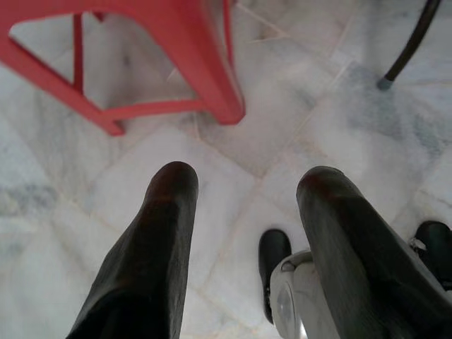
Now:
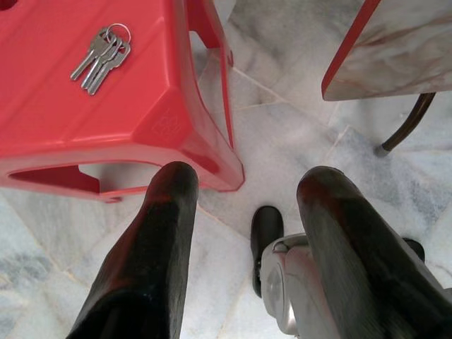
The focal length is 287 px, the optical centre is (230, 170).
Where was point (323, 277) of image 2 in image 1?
on the gripper
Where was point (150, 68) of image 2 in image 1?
out of view
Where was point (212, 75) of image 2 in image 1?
[216, 11]
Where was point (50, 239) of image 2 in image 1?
[57, 170]
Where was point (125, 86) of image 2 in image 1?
out of view
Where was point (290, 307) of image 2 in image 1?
moved
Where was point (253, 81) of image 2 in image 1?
[257, 17]
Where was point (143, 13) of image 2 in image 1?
out of view
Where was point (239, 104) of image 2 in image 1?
[242, 40]
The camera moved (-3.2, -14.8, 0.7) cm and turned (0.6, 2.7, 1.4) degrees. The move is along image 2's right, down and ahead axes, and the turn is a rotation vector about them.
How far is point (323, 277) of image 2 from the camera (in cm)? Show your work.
In image 1: it moves with the camera, so can't triangulate
Depth ~ 8.6 cm
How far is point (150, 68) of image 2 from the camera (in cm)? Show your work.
In image 1: out of view, so can't triangulate
Depth ~ 22.2 cm
